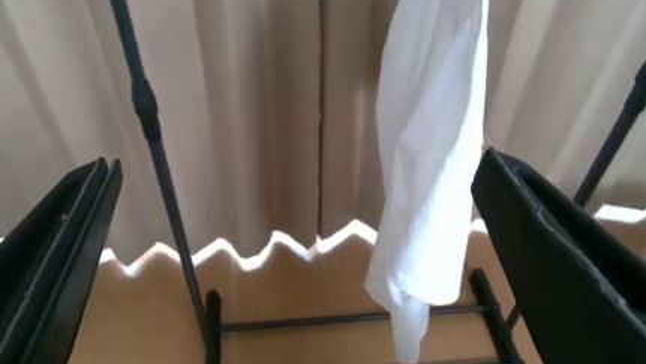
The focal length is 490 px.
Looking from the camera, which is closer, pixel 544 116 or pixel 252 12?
pixel 252 12

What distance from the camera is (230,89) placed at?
1.043 m

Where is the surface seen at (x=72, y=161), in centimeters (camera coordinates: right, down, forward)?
(-61.1, -5.2, 112.0)

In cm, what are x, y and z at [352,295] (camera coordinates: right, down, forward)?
(8.0, 32.7, 141.2)

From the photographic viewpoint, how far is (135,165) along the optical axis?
1.159 metres

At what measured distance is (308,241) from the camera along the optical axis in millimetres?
1478

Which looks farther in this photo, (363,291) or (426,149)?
(363,291)

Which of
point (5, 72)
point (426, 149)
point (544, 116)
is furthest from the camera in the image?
point (544, 116)

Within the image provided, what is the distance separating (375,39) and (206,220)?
672mm

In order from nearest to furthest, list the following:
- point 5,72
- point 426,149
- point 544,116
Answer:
point 426,149
point 5,72
point 544,116

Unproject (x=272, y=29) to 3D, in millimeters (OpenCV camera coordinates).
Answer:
(-104, -303, 966)

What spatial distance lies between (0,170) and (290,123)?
0.718 meters

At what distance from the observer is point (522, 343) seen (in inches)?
51.69

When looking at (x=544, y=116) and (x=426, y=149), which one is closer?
(x=426, y=149)

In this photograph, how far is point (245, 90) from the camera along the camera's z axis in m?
1.055

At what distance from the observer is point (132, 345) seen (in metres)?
1.260

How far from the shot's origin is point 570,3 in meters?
1.003

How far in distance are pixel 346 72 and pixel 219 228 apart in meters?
0.592

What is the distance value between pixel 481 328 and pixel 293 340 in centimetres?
50.3

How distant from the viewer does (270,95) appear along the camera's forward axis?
1.080 metres

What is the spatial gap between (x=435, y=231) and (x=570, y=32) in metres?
0.646

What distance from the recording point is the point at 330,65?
1043 millimetres

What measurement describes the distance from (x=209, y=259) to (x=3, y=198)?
1.967 ft
